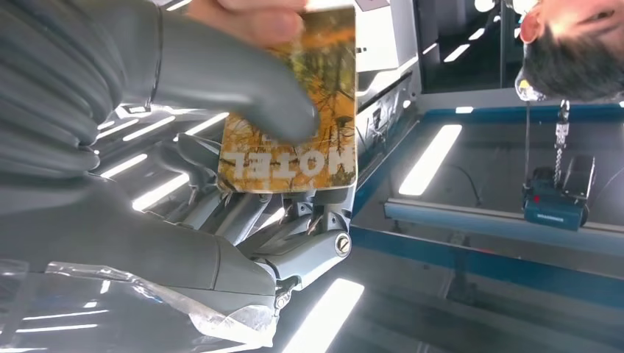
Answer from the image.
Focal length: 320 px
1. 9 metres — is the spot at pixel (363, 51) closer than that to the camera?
yes
